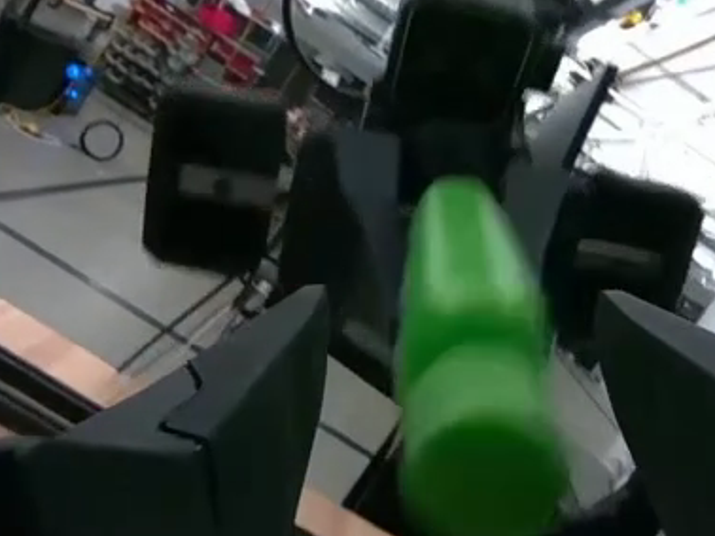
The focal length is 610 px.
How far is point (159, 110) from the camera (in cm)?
18.8
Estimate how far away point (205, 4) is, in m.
4.559
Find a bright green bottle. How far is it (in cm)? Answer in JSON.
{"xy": [485, 459], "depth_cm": 7.9}
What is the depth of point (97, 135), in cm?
440.1
